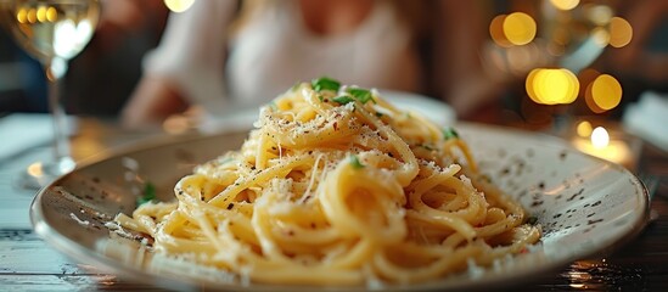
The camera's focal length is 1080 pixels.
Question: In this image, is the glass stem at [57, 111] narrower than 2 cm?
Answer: Yes

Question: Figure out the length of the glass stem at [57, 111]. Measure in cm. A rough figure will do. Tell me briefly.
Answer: Roughly 7 cm.

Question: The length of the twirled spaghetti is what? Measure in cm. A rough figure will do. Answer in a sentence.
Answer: I'd say 20 cm.

